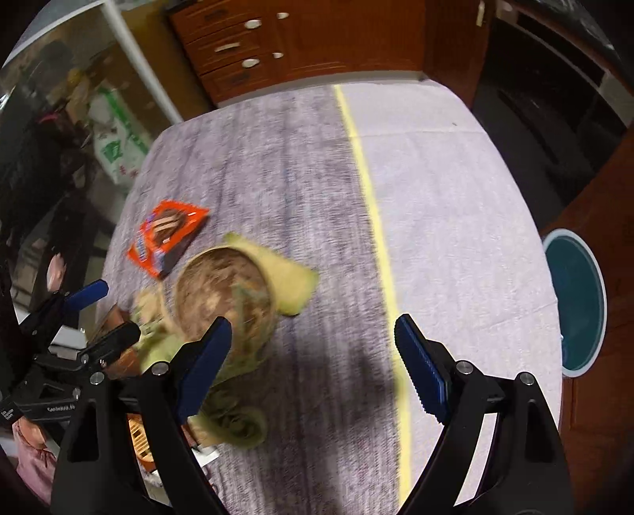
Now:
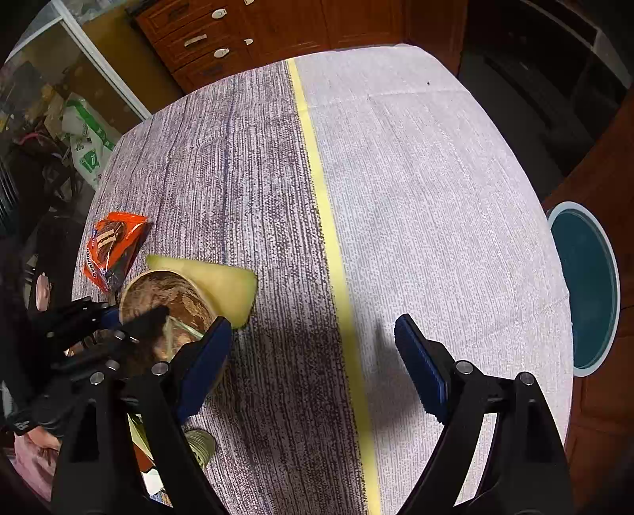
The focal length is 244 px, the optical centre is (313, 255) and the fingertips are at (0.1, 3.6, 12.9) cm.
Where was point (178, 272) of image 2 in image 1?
[249, 254]
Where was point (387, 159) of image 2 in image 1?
[423, 186]
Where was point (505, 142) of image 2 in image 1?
[511, 178]
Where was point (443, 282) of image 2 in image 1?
[461, 282]
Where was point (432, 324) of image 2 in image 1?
[453, 313]
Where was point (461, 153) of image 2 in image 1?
[477, 185]
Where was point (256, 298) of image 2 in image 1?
[318, 287]
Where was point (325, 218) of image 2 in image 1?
[376, 228]
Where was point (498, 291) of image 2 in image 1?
[502, 292]
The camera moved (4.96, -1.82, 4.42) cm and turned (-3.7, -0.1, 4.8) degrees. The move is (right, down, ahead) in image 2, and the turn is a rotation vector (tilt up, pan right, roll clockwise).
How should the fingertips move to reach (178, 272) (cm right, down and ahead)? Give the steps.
Same point in image 1: (249, 254)
Lens distortion: too large to triangulate
Depth ~ 15.1 cm
Right of the camera ~ -9.4 cm
Down from the camera ~ 1.2 cm
Offset = (right, down, depth) - fingertips = (-9.4, 1.2, 15.1) - (0.1, 3.6, 12.9) = (-9.5, -2.4, 2.2) cm
Between the fingers? no
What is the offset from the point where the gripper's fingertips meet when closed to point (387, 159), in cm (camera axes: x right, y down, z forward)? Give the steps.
Same point in image 1: (423, 186)
Lens distortion: too large to triangulate
Depth ~ 19.2 cm
Right of the camera ~ 6.4 cm
Down from the camera ~ -8.4 cm
Offset = (right, down, depth) - fingertips = (6.4, -8.4, 19.2) - (0.1, 3.6, 12.9) = (6.3, -12.0, 6.3) cm
Between the fingers? no
